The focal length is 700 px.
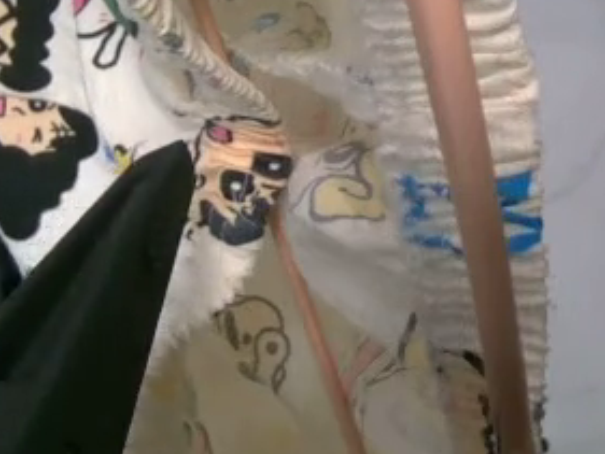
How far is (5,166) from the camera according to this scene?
284 mm

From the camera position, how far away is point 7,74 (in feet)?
0.891

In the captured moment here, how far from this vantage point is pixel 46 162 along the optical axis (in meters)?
0.285

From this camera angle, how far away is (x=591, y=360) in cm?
124.2

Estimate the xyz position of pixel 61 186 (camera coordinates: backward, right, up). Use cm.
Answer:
(-28.6, -9.2, 1.7)

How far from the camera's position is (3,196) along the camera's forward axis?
0.938 feet

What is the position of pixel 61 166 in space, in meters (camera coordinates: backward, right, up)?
(-0.285, -0.092, 0.024)

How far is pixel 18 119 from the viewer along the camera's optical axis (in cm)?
28.0

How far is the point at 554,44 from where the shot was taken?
1.369 meters

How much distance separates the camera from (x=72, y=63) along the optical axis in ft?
0.901

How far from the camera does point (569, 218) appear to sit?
4.241 ft
